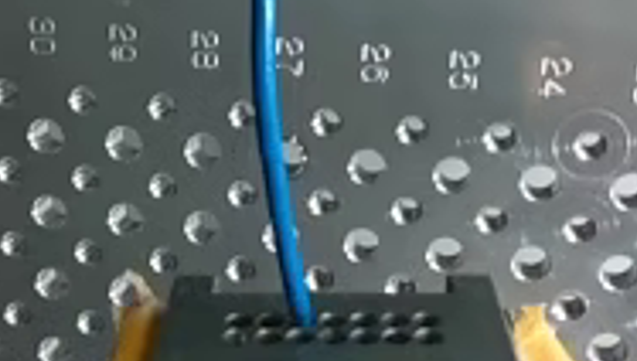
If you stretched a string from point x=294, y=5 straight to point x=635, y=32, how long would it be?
0.074 metres
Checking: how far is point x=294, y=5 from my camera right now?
0.231 metres
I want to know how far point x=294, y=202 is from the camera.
0.246 metres
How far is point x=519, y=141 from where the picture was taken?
0.232 metres
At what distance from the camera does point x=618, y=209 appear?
0.233 metres
